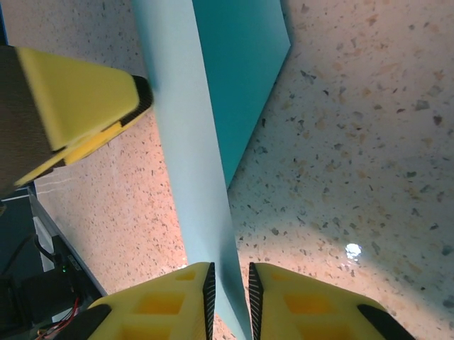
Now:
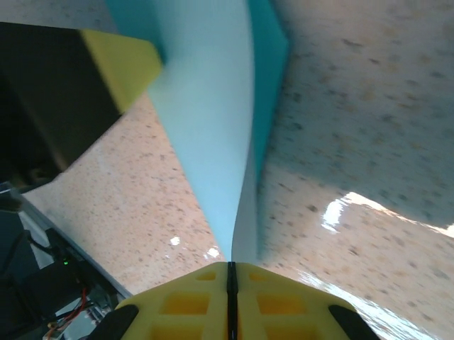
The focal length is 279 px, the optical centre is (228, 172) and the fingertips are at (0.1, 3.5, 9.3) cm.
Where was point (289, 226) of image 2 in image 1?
[255, 248]
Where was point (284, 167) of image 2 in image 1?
[253, 189]
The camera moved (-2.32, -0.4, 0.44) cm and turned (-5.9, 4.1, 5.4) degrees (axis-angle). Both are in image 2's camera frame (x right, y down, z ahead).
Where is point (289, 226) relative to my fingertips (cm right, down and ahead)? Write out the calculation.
Same point in image 1: (255, 248)
Lens distortion: small
Corrected for the turn = (255, 248) rotated by (5.9, -4.1, -5.4) degrees = (240, 216)
Shift in x = 240 - 289 = -49 px
Pixels from centre = 240 - 228 = 12 px
Depth = (focal length * move right - pixels from centre * move ahead) / shift = (279 * (-2.32) - 12 * 0.44) / (-49) = (-647.28 - 5.28) / (-49) = -652.56 / (-49) = 13.3 cm
Right of the camera = (x - centre x) * depth / focal length = (289 - 228) * 13.3 / 279 = 2.9 cm
Down from the camera = (y - centre y) * depth / focal length = (226 - 172) * 13.3 / 279 = 2.6 cm
From the fingertips = (right, down, depth) - fingertips = (2.9, 2.6, 13.3) - (0.1, 3.5, 9.3) = (2.8, -0.9, 4.0) cm
Between the fingers? no
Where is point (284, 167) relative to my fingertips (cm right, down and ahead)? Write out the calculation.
Same point in image 1: (253, 189)
Lens distortion: small
Corrected for the turn = (253, 189) rotated by (5.9, -4.1, -5.4) degrees = (233, 159)
Shift in x = 233 - 284 = -51 px
Pixels from centre = 233 - 228 = 5 px
Depth = (focal length * move right - pixels from centre * move ahead) / shift = (279 * (-2.32) - 5 * 0.44) / (-51) = (-647.28 - 2.2) / (-51) = -649.48 / (-51) = 12.7 cm
Right of the camera = (x - centre x) * depth / focal length = (284 - 228) * 12.7 / 279 = 2.5 cm
Down from the camera = (y - centre y) * depth / focal length = (167 - 172) * 12.7 / 279 = -0.2 cm
From the fingertips = (right, down, depth) - fingertips = (2.5, -0.2, 12.7) - (0.1, 3.5, 9.3) = (2.4, -3.7, 3.4) cm
Between the fingers? no
